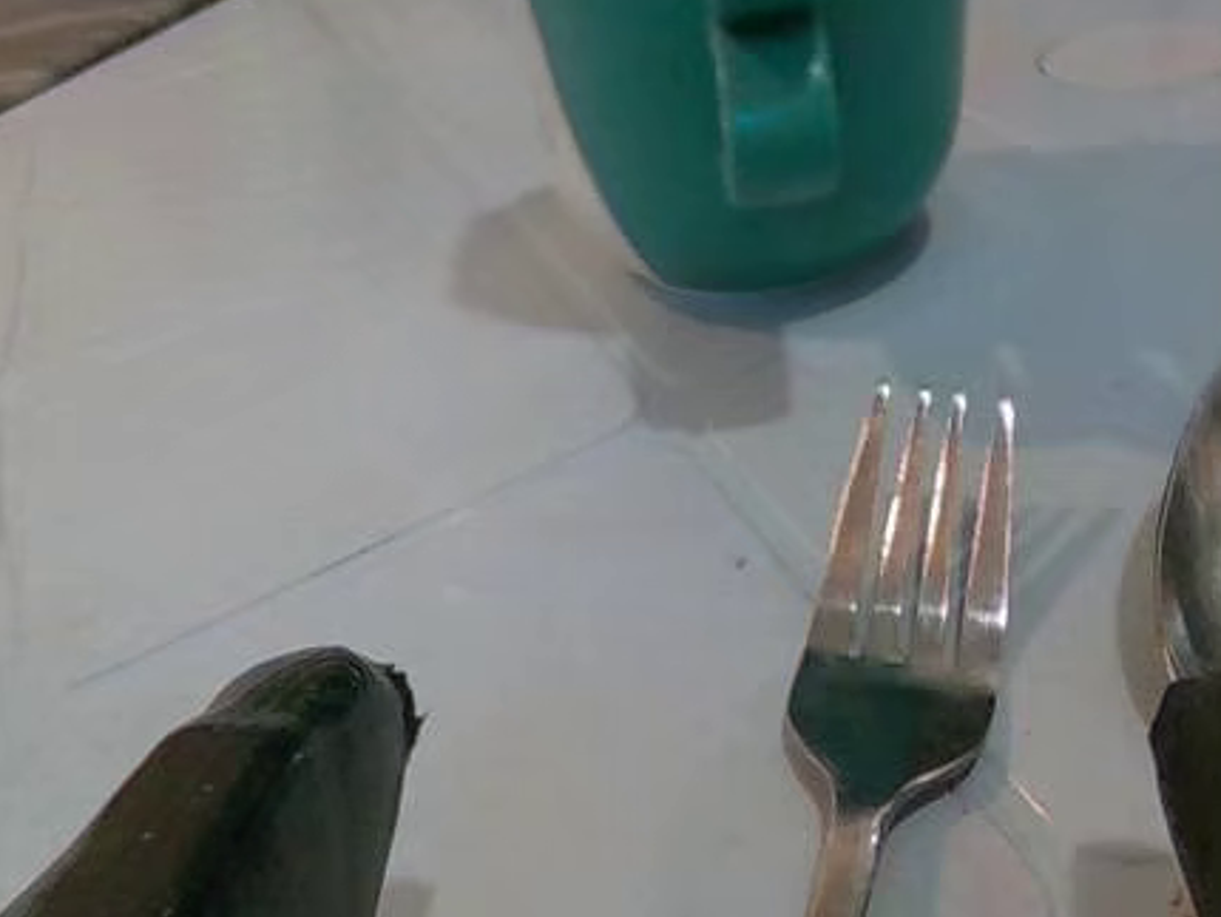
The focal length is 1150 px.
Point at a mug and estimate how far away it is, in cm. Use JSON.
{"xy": [759, 112], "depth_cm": 16.4}
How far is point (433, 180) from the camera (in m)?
0.260
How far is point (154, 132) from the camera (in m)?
0.315
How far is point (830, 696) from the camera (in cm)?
13.0
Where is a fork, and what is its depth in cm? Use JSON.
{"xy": [890, 708], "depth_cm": 12.7}
